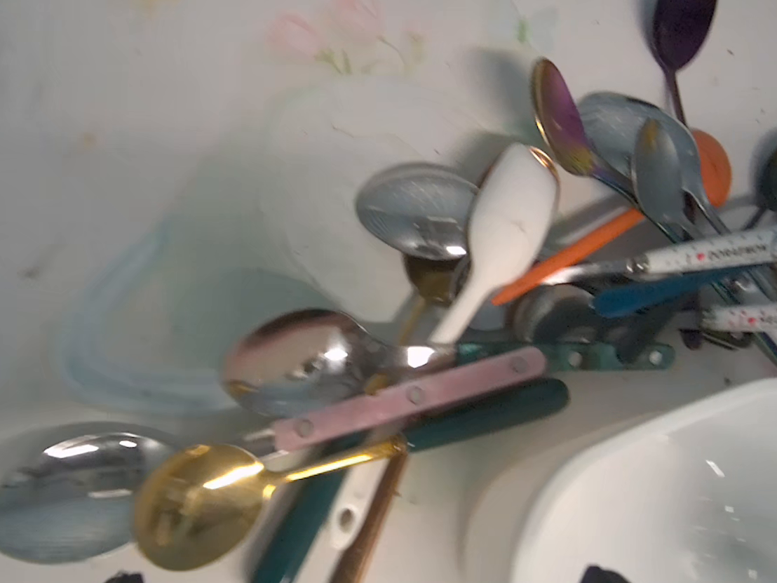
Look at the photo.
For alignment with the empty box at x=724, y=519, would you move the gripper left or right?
Right
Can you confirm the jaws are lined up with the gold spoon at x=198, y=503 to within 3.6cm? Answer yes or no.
No
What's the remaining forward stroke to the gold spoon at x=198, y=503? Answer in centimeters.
Approx. 5.4cm
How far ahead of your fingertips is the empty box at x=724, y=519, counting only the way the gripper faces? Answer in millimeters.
Approx. 96mm
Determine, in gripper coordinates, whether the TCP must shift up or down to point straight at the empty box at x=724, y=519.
Down
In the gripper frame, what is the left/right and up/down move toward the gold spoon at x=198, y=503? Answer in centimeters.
Left 5.8cm and down 4.3cm
